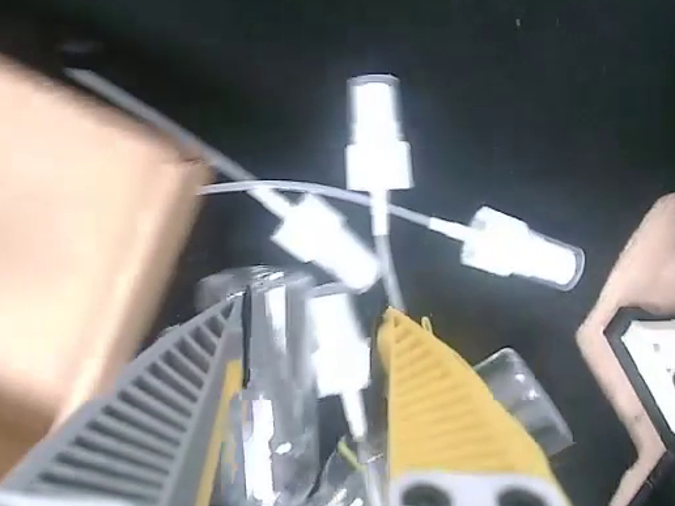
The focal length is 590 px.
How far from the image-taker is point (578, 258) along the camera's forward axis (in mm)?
262

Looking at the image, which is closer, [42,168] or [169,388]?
[169,388]

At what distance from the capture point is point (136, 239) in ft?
0.872

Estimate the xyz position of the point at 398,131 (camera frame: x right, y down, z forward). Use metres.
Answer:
(0.026, -0.053, 0.257)

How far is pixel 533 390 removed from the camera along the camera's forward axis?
0.255 m

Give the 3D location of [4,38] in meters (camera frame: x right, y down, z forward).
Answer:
(-0.150, -0.096, 0.259)

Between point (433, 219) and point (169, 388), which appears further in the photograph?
point (433, 219)

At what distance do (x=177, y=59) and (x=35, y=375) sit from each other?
0.160m

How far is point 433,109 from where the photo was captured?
0.256m

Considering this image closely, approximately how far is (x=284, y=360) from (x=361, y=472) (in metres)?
0.064

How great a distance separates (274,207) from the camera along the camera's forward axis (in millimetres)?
262

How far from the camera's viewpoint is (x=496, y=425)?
0.097 meters

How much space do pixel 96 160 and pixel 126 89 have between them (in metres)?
0.034

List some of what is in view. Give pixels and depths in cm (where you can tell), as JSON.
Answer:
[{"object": "clear bottle", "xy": [257, 349]}, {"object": "cardboard box", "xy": [25, 272], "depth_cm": 27.1}]

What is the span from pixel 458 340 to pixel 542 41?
5.23 inches

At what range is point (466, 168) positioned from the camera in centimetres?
25.9

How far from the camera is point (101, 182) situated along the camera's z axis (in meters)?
0.264
